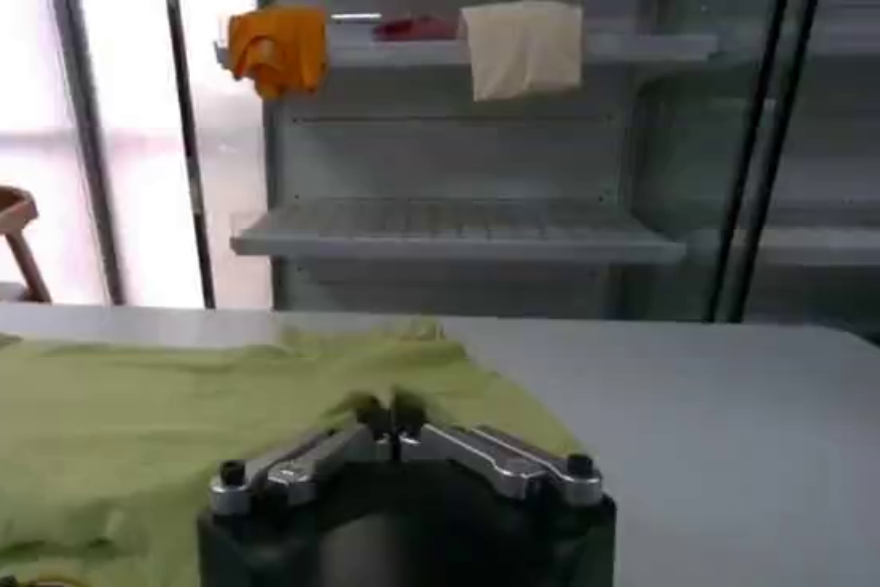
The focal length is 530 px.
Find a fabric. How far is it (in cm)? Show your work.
Location: (523, 35)
Edge pixels: (470, 54), (581, 41)
Span in the image = √((581 - 470)² + (54 - 41)²) = 112 px
Real span ≈ 18.9 cm
Depth = focal length · real span / span in the image = 530 · 18.9 / 112 = 89.4 cm
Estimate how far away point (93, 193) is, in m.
1.744
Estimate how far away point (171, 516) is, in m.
0.282
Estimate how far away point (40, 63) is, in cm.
165.4
